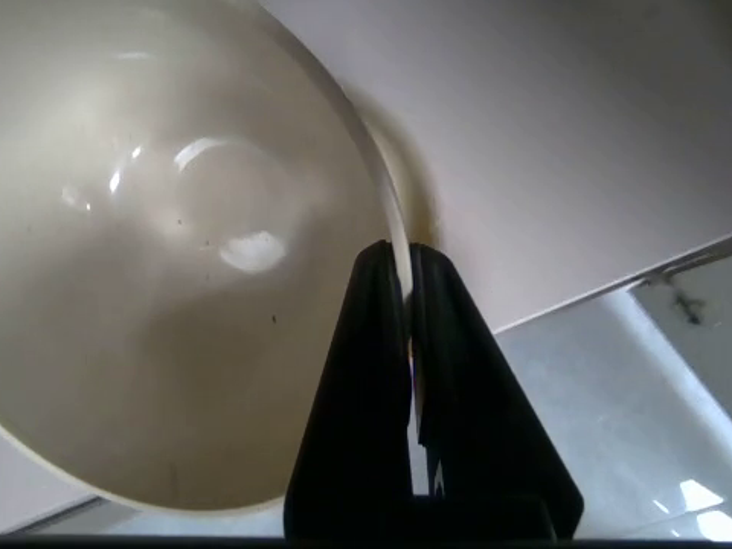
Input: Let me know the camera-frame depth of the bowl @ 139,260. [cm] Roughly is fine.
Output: 20 centimeters
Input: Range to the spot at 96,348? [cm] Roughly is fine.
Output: 19 centimeters
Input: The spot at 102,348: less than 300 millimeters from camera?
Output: yes
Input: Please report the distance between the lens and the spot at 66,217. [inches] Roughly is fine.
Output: 7 inches
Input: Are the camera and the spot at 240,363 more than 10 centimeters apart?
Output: yes
